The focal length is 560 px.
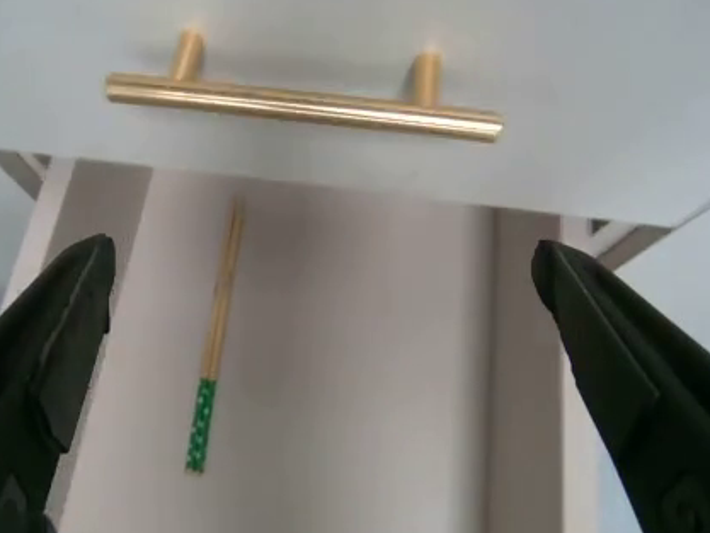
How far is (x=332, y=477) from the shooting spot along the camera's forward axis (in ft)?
1.413

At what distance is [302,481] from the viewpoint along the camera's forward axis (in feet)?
1.406

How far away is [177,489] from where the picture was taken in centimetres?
42.0

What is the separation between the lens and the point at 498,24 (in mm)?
179

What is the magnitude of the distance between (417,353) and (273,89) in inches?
11.73

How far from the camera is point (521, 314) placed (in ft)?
1.311

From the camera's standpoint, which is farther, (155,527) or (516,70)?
(155,527)

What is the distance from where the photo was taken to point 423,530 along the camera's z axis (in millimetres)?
425

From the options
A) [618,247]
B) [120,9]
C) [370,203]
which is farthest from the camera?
[370,203]

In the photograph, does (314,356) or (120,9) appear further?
(314,356)

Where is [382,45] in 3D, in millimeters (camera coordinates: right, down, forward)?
(9, -74, 190)

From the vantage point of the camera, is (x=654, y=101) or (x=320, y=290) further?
(x=320, y=290)

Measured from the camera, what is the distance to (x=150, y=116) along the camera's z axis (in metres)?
0.241

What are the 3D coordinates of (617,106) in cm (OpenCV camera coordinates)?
(9.3, -5.7, 21.3)

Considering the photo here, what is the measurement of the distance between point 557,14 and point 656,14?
0.027 metres

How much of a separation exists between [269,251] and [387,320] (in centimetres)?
11.5

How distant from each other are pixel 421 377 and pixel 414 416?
0.102 ft

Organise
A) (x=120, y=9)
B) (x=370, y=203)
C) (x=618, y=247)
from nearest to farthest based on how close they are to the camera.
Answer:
(x=120, y=9) → (x=618, y=247) → (x=370, y=203)

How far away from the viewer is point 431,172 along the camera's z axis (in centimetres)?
27.0

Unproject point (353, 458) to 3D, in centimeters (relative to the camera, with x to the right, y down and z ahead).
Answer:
(-0.2, 14.8, 43.5)

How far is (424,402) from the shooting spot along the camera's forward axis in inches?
17.68

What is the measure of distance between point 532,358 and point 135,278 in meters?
0.313

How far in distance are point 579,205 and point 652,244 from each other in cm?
6.7
